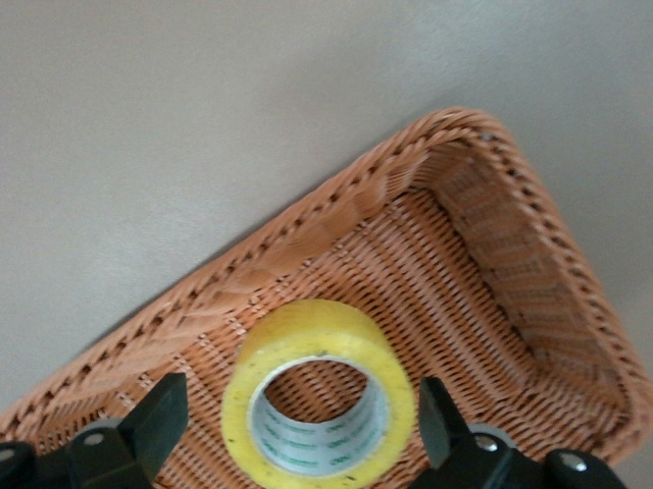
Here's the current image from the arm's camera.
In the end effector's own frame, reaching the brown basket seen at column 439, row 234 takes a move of 8 centimetres to the right, 6 centimetres up and 11 centimetres forward.
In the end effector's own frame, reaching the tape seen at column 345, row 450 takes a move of 2 centimetres to the right, 8 centimetres down and 8 centimetres forward.
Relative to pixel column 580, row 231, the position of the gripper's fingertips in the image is lower.
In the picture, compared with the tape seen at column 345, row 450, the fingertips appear higher.
